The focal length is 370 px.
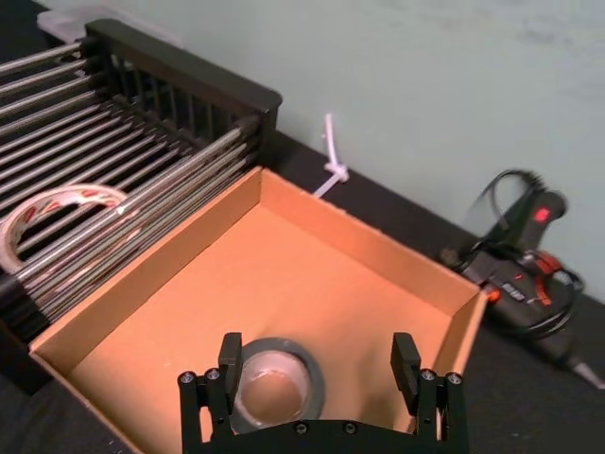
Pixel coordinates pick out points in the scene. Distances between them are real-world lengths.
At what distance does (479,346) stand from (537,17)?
22.7 cm

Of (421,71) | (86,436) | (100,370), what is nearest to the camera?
(86,436)

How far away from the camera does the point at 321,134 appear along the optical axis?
398mm

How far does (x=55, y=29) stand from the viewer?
16.50 inches

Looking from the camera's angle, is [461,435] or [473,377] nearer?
[461,435]

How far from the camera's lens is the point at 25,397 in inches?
8.30

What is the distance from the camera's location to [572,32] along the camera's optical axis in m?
0.237

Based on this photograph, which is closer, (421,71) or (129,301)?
(129,301)

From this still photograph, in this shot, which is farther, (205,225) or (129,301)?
(205,225)

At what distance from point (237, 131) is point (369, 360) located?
0.189 metres

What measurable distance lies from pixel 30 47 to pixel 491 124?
558mm

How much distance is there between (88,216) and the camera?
11.63 inches

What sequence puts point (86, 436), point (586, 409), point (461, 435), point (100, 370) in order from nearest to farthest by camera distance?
point (461, 435) → point (86, 436) → point (100, 370) → point (586, 409)

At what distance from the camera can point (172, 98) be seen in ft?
1.093

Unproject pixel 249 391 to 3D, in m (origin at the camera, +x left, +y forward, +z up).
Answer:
(0.034, 0.228, -0.098)

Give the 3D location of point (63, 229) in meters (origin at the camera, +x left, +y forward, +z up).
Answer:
(0.185, 0.284, 0.002)

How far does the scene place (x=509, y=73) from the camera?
10.56 inches

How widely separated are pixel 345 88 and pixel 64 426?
333 millimetres

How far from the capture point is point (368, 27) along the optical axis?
30.8 cm

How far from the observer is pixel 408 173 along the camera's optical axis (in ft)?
1.191

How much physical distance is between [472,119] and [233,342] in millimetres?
257

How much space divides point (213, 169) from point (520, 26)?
0.233m

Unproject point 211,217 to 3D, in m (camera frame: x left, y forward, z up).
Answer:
(0.070, 0.280, 0.012)
